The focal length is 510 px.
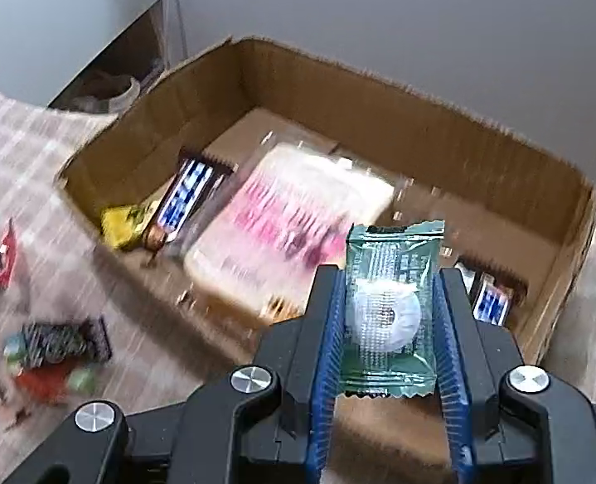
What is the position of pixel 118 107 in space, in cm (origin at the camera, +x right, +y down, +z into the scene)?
(-30.7, -21.3, 80.5)

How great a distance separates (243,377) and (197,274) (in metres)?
0.170

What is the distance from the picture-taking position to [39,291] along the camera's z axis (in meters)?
0.303

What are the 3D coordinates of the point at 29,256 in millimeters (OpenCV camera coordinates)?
(-186, 17, 320)

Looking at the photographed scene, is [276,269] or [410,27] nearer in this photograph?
[276,269]

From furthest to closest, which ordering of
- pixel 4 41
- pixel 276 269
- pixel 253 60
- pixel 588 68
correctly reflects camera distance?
1. pixel 588 68
2. pixel 4 41
3. pixel 253 60
4. pixel 276 269

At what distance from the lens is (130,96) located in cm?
81.1

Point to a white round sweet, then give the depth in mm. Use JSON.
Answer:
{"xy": [390, 305], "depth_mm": 113}

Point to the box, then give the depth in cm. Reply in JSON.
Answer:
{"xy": [404, 127], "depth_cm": 29.2}

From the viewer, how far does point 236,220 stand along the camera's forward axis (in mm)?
260

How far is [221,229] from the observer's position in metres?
0.262

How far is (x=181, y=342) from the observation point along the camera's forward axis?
274 millimetres

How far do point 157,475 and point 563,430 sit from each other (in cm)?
6.2

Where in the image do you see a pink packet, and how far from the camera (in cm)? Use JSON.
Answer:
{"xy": [288, 226], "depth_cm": 26.0}

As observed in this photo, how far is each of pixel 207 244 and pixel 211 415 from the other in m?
0.187

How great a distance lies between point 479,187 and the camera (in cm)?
28.2

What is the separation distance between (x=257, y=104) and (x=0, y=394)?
0.883ft

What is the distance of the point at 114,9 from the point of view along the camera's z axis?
700 mm

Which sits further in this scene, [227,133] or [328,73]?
[227,133]

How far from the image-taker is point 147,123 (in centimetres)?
31.1
